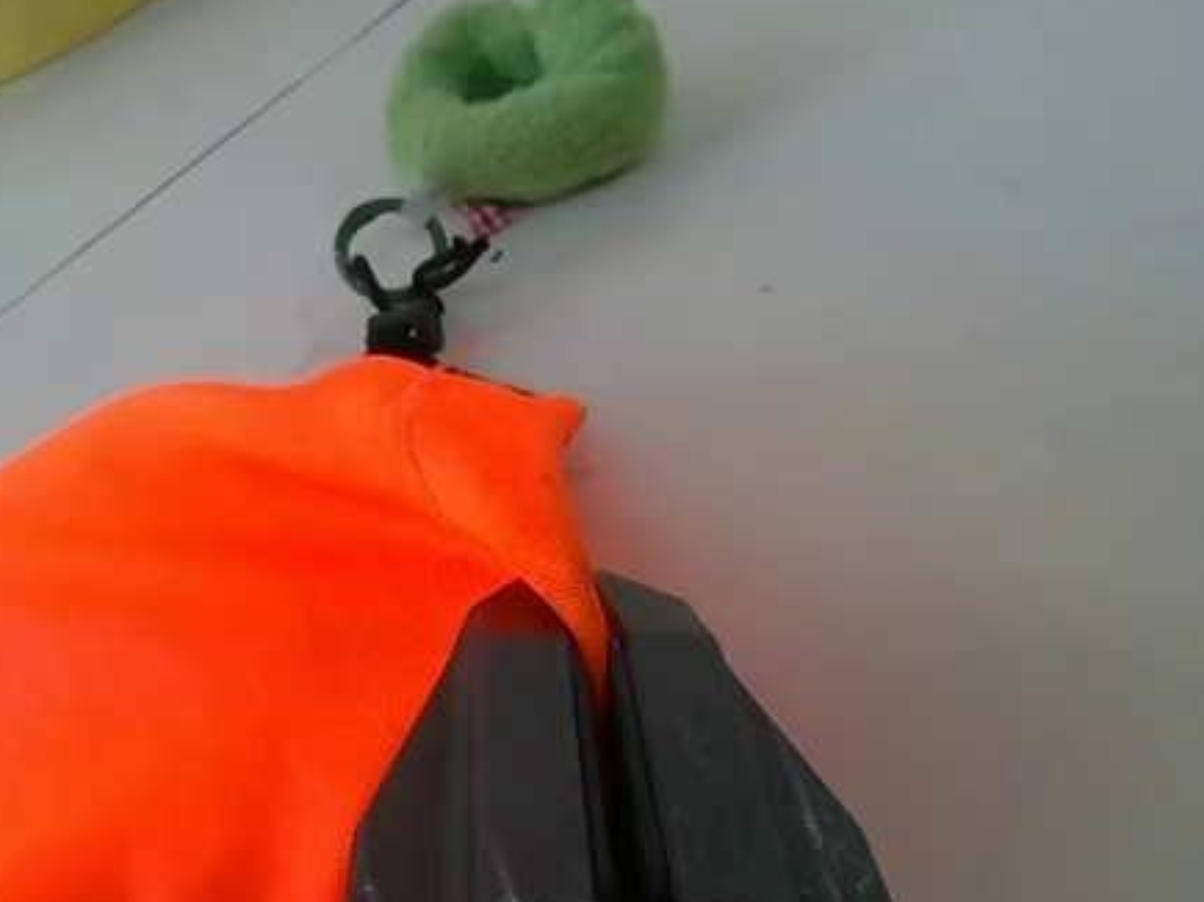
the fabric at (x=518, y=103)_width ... 5.8 centimeters
